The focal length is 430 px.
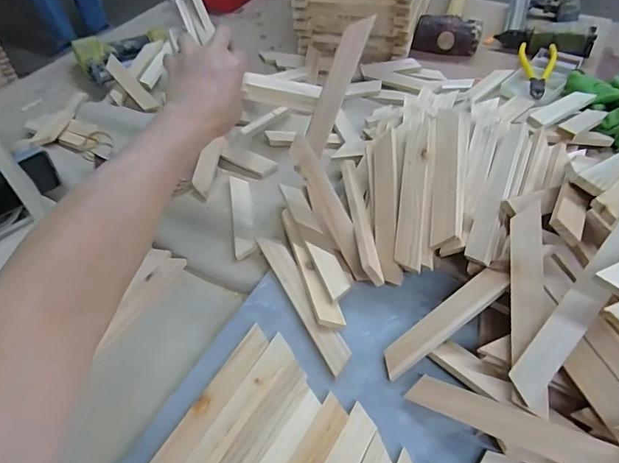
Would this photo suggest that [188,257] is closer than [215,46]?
No

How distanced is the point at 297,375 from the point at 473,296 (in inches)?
7.09

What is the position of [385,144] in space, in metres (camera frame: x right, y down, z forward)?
(0.090, -0.103, 0.508)

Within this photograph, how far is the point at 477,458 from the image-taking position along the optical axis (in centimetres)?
35.3

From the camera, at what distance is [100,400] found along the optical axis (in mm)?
397

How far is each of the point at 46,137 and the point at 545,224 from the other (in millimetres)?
674

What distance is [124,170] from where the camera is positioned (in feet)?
1.010

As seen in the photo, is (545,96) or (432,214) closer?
(432,214)

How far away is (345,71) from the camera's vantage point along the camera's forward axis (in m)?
0.455

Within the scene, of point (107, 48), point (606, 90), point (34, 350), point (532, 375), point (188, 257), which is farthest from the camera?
point (107, 48)

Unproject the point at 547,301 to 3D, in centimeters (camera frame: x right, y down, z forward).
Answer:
(19.9, 5.8, 35.9)

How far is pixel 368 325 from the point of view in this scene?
440mm

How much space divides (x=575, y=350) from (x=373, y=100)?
49.1cm

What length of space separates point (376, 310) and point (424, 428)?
0.122 metres

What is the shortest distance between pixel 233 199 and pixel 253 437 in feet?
0.985

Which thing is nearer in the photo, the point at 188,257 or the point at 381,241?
the point at 381,241

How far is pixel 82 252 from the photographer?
0.258 metres

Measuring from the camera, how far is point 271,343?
42.3 centimetres

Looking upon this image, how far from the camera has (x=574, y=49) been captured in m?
0.695

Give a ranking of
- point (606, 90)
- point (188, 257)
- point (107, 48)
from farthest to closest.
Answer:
1. point (107, 48)
2. point (606, 90)
3. point (188, 257)

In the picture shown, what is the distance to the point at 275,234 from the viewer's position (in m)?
0.533

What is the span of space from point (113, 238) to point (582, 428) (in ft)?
1.235

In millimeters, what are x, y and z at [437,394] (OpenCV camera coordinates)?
(113, 144, 379)
